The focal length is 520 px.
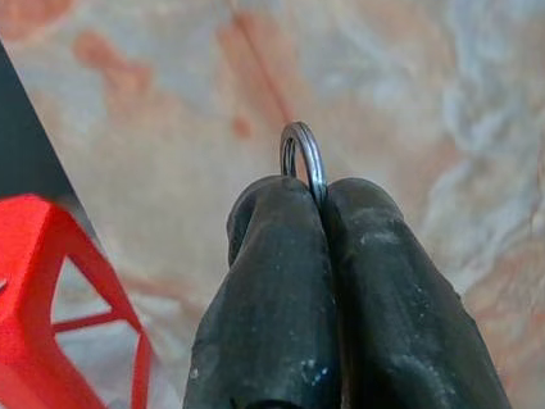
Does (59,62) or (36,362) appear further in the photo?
(36,362)

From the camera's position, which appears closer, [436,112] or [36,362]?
[436,112]

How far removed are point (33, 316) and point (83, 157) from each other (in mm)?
402

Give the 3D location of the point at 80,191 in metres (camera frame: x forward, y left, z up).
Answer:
(0.300, 0.110, 0.007)

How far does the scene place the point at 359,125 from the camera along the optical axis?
28.0 centimetres

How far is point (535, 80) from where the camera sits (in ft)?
0.88

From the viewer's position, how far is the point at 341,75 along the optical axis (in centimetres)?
26.4

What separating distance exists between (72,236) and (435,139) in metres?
0.62

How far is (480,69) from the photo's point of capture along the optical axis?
264 mm

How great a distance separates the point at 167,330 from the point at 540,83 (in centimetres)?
28.5

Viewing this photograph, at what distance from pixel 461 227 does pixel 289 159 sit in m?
0.22

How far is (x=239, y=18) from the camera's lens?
9.70 inches

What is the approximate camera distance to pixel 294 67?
0.855 feet

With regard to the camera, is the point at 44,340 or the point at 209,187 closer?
the point at 209,187

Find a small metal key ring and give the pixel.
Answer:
(308, 154)

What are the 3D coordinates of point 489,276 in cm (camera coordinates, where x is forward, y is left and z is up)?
(34.9, -14.9, -4.9)

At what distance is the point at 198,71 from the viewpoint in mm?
261

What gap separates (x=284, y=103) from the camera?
272 mm
